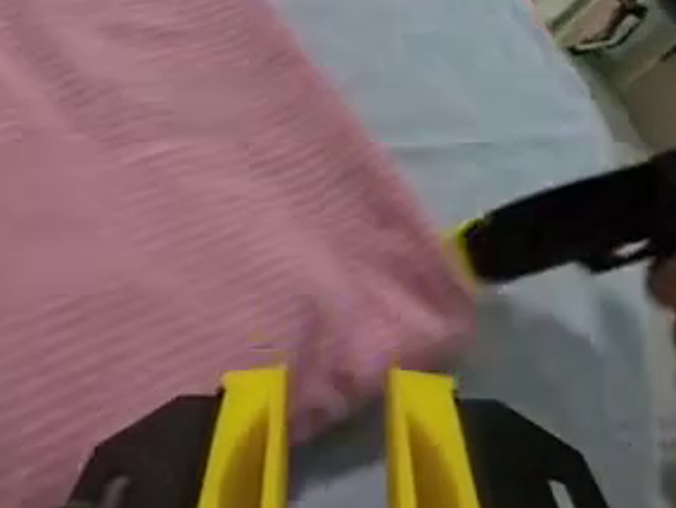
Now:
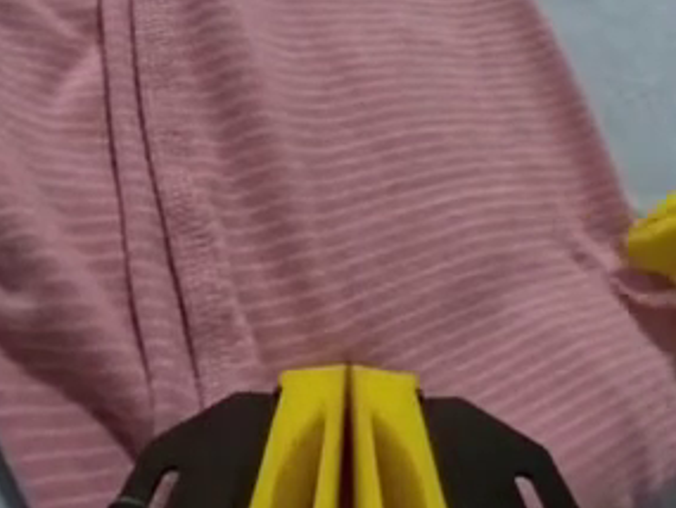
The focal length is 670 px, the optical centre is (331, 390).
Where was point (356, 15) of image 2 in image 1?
[78, 34]
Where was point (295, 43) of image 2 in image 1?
[18, 71]
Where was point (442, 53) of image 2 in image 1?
[160, 50]
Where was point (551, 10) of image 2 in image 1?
out of view
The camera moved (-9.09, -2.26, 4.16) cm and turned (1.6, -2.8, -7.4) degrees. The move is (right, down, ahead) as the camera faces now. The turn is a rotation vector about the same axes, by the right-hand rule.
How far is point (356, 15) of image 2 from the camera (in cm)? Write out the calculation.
In image 1: (78, 34)
Lens distortion: too large to triangulate
Estimated depth ≈ 23.7 cm
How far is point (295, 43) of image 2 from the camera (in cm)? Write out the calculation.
In image 1: (18, 71)
Lens distortion: too large to triangulate
Estimated depth ≈ 22.0 cm
